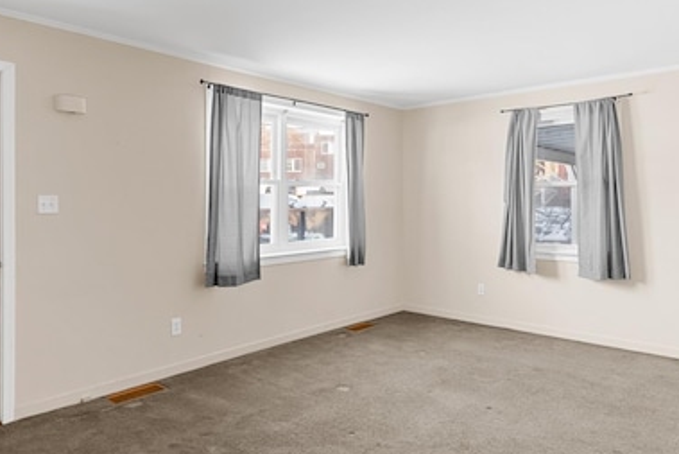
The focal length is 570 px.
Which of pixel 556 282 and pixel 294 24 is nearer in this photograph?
pixel 294 24

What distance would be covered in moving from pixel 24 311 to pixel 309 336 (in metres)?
2.64

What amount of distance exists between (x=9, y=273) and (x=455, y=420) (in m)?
2.79

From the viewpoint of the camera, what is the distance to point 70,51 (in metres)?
3.54

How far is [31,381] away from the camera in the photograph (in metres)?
3.40

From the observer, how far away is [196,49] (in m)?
4.05

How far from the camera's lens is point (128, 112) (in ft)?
12.6

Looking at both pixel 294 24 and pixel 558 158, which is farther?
pixel 558 158

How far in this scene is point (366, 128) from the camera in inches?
236

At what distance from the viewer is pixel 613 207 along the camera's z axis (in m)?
4.90

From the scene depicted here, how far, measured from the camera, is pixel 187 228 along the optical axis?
4.27 meters

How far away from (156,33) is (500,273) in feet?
12.9

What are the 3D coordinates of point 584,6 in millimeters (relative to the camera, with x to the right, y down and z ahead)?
(1402, -1266, 3302)

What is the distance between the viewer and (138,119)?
3911 millimetres

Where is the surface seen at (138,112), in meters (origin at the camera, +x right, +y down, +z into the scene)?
(-1.41, -0.80, 3.91)

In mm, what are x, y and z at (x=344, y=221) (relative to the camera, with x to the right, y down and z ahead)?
(47, -58, 5846)

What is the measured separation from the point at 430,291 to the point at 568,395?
8.35 feet

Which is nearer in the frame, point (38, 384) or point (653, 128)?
point (38, 384)

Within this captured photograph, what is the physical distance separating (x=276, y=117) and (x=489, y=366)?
2.81 meters

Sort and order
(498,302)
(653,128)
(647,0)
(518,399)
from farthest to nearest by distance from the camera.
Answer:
(498,302)
(653,128)
(518,399)
(647,0)

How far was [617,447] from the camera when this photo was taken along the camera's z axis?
10.2ft

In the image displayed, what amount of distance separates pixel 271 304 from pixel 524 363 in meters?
2.15

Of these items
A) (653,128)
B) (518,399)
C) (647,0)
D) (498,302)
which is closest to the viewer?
(647,0)
